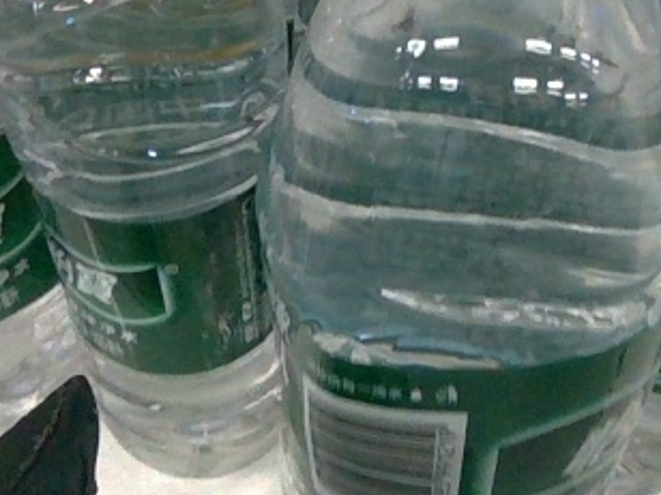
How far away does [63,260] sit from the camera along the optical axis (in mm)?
203

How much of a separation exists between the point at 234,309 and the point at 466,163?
0.122 meters

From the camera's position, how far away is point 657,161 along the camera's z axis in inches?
3.97

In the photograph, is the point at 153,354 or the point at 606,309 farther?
the point at 153,354

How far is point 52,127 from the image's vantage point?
6.79 inches

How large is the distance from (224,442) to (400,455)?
15.4cm

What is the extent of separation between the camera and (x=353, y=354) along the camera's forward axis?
100 mm

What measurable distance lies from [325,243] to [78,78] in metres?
0.085

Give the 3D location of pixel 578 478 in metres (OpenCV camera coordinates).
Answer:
(0.035, 0.032, 0.119)

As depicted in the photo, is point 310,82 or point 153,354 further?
point 153,354

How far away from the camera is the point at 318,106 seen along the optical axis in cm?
10.4

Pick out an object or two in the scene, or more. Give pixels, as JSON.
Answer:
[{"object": "water", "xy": [483, 230]}]

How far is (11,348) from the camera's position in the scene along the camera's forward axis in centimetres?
24.2

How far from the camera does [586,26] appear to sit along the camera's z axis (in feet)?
0.291

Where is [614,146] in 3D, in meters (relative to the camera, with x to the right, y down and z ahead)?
(0.033, -0.012, 0.096)

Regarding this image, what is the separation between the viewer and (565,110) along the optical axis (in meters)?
0.092

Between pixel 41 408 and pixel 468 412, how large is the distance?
0.048 metres
